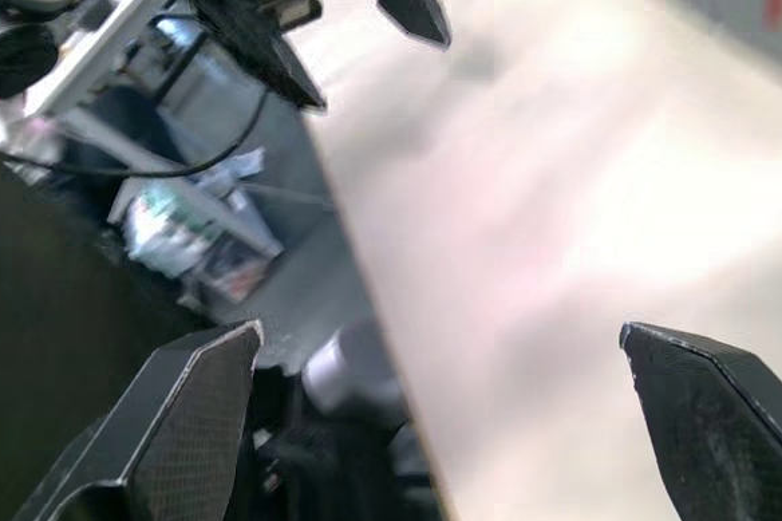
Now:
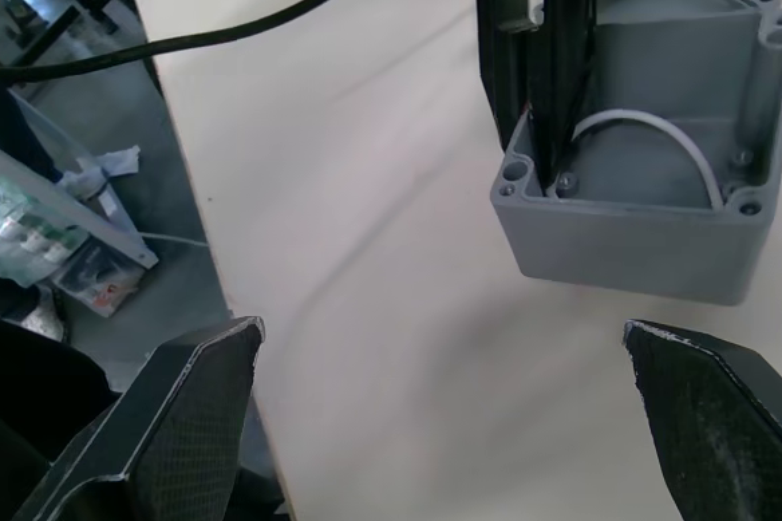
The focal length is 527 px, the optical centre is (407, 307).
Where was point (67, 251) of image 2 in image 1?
[207, 243]
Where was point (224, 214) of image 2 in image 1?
[347, 174]
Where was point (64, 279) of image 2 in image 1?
[205, 268]
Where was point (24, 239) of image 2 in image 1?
[173, 234]
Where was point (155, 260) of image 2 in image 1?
[281, 248]
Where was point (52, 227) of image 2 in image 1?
[196, 221]
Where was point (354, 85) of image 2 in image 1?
[456, 49]
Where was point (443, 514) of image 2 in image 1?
[540, 393]
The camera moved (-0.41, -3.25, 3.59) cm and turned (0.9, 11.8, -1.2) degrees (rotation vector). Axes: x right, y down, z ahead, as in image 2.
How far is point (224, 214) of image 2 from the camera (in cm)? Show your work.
Match in image 1: (347, 174)
Lens distortion: small
With the camera's turn undone = (347, 174) rotated by (-0.9, -11.8, 1.2) degrees = (236, 174)
Shift in y = 174 - 214 = -40 px
Pixels from centre = 174 - 307 = -133 px
Depth = (focal length * move down - pixels from centre * move ahead) / shift = (527 * (-3.25) - (-133) * 3.59) / (-40) = (-1712.75 - (-477.47)) / (-40) = -1235.28 / (-40) = 30.9 cm
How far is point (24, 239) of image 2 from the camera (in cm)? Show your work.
Match in image 1: (173, 234)
Lens distortion: small
With the camera's turn undone = (173, 234) rotated by (-0.9, -11.8, 1.2) degrees = (30, 227)
Shift in y = 227 - 239 = -12 px
Pixels from centre = 227 - 307 = -80 px
Depth = (focal length * move down - pixels from centre * move ahead) / shift = (527 * (-3.25) - (-80) * 3.59) / (-12) = (-1712.75 - (-287.2)) / (-12) = -1425.55 / (-12) = 118.8 cm
